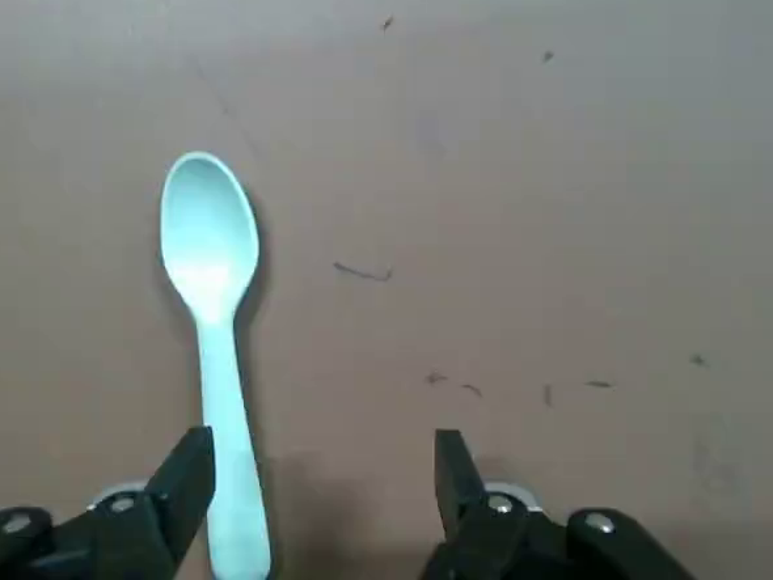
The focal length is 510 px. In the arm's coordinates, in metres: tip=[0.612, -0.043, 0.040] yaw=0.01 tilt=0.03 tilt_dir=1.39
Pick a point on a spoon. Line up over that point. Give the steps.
Spoon: at (210, 232)
Spot straight below the gripper: (332, 409)
Offset right in the image ≈ -0.042 m
Offset up in the image ≈ 0.065 m
Image right, in the arm's axes = (cos(yaw), sin(yaw)) = (cos(0.01), sin(0.01)) = (1.000, 0.010)
Image up, in the arm's axes = (-sin(yaw), cos(yaw)) = (-0.010, 1.000)
Move = offset right · image right + offset up · image up = -0.042 · (1.000, 0.010) + 0.065 · (-0.010, 1.000) = (-0.043, 0.065) m
Target = tip + move = (0.612, -0.043) + (-0.043, 0.065) = (0.569, 0.022) m
Distance to move = √((-0.043)² + 0.065²) = 0.078 m
Lined up before moving (within 0.02 m)? 0.078 ≥ 0.02, so no
